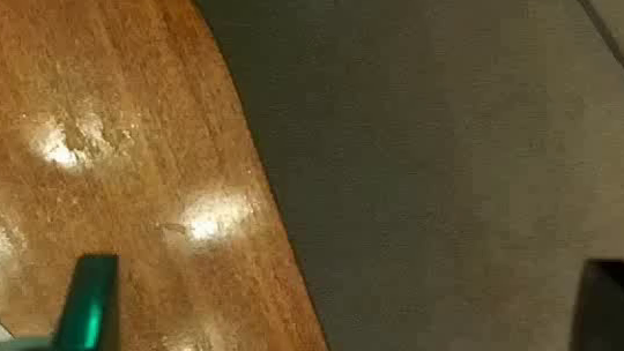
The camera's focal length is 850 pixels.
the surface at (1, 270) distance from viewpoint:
51.7 cm
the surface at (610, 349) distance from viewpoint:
15.6 cm
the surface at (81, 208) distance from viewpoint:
51.2 cm
